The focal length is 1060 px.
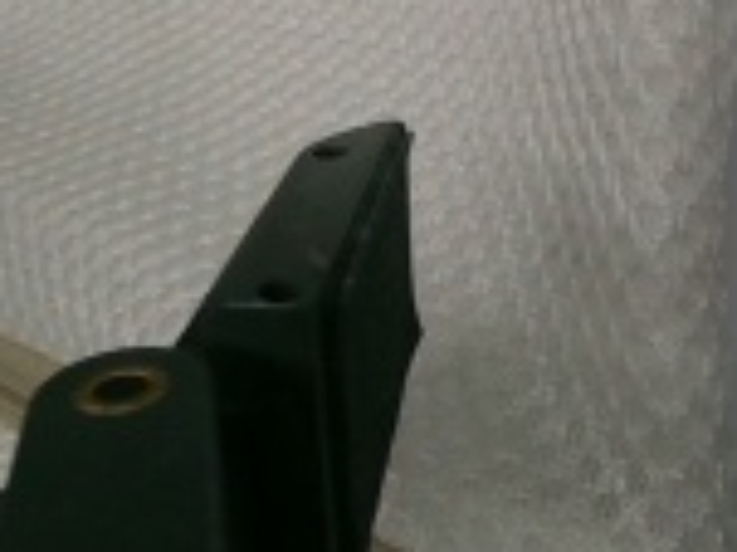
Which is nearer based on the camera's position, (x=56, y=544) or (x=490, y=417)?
(x=56, y=544)

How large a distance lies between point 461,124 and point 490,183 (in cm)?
1.2

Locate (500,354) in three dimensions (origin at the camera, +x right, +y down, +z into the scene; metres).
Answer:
(0.014, 0.008, 0.109)

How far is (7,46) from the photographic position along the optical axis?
19.6 cm

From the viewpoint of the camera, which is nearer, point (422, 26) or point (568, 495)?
point (568, 495)

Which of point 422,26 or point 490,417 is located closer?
point 490,417

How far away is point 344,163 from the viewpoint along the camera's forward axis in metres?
0.091

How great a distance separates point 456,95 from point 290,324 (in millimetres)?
70

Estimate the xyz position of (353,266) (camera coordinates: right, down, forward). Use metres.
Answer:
(-0.001, -0.001, 0.078)

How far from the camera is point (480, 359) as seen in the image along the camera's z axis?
0.361 feet

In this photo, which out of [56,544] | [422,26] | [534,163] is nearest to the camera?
[56,544]

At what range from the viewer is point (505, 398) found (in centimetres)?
10.6

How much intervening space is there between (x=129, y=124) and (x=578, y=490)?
0.103 metres

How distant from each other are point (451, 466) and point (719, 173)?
1.57 inches

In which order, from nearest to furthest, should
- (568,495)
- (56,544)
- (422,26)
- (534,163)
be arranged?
(56,544) < (568,495) < (534,163) < (422,26)

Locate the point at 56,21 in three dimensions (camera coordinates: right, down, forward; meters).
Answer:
(-0.053, -0.045, 0.192)

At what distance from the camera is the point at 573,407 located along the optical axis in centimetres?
10.0

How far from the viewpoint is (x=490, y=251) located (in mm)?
117

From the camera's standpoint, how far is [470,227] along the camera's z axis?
121 millimetres

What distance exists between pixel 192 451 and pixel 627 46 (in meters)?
0.069

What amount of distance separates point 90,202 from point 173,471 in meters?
0.111

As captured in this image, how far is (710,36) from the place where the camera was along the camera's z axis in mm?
106

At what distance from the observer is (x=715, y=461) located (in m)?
0.094
